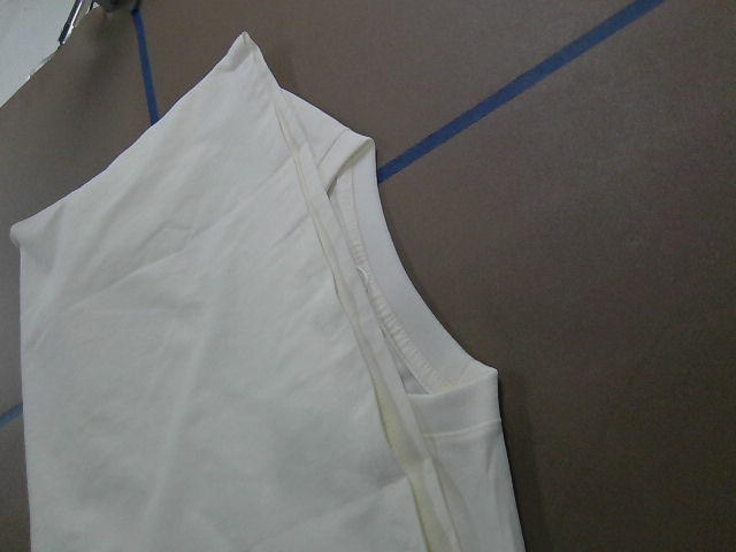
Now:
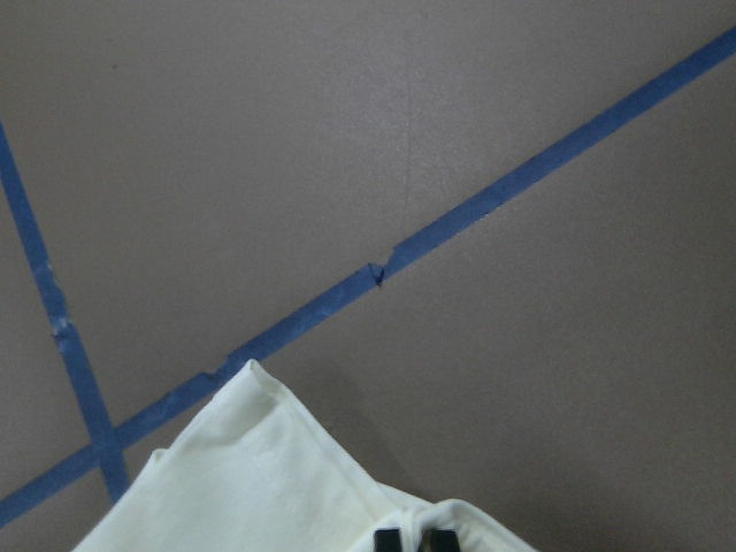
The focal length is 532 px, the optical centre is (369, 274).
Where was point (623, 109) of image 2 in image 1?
[495, 98]
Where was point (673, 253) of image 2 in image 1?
[494, 202]
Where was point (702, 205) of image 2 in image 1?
[522, 169]
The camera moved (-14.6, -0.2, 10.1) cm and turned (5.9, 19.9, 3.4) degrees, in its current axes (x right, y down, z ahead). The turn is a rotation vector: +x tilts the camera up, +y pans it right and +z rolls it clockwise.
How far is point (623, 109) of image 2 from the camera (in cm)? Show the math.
Same point in image 1: (495, 98)
Lens distortion: small
Corrected for the turn = (495, 98) rotated by (-5.9, -19.9, -3.4) degrees = (298, 158)
Parallax in x = 298 - 623 = -325 px
Pixels from centre = 298 - 369 = -71 px
Depth = (focal length * move right - pixels from centre * move ahead) / parallax = (532 * (-14.6) - (-71) * 10.1) / (-325) = (-7767.2 - (-717.1)) / (-325) = -7050.1 / (-325) = 21.7 cm
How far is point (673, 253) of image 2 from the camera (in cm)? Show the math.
Same point in image 1: (494, 202)
Lens distortion: small
Corrected for the turn = (494, 202) rotated by (-5.9, -19.9, -3.4) degrees = (304, 257)
Parallax in x = 304 - 673 = -369 px
Pixels from centre = 304 - 369 = -65 px
Depth = (focal length * move right - pixels from centre * move ahead) / parallax = (532 * (-14.6) - (-65) * 10.1) / (-369) = (-7767.2 - (-656.5)) / (-369) = -7110.7 / (-369) = 19.3 cm
